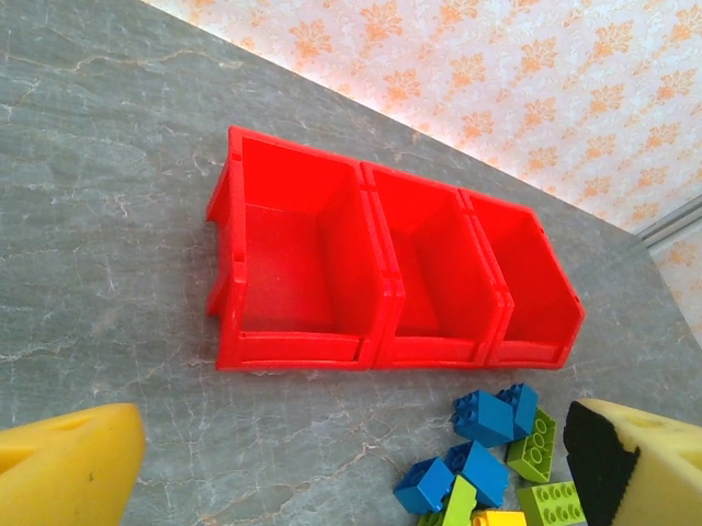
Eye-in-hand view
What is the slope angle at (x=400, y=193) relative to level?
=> Roughly 89°
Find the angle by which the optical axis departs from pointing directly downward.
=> Roughly 45°
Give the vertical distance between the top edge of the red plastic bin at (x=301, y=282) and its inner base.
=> Roughly 7.7 cm
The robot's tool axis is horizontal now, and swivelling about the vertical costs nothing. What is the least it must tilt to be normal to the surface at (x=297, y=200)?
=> Roughly 0°
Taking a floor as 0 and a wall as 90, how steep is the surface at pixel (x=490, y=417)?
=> Roughly 1°
